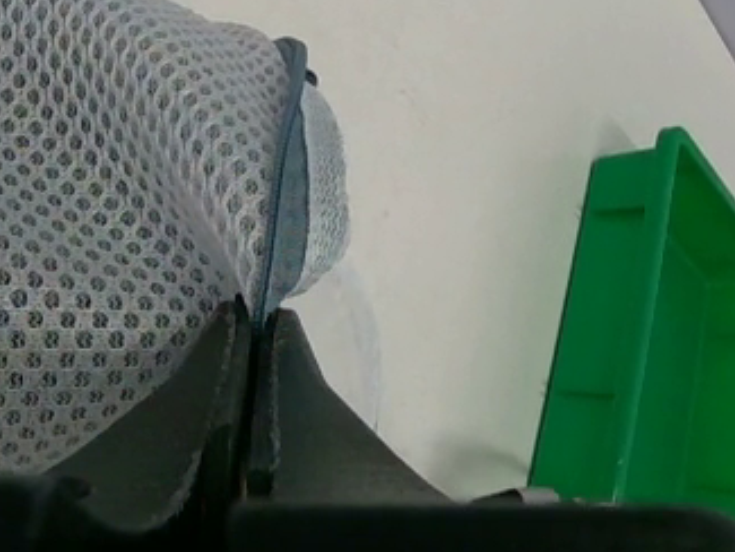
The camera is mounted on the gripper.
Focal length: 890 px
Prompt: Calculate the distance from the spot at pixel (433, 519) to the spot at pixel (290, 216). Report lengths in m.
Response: approx 0.115 m

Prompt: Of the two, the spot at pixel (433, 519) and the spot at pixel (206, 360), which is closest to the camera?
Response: The spot at pixel (433, 519) is closer.

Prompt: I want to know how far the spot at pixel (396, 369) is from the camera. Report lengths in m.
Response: Maybe 0.458 m.

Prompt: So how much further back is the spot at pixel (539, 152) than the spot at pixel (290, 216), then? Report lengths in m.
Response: Something like 0.423 m.

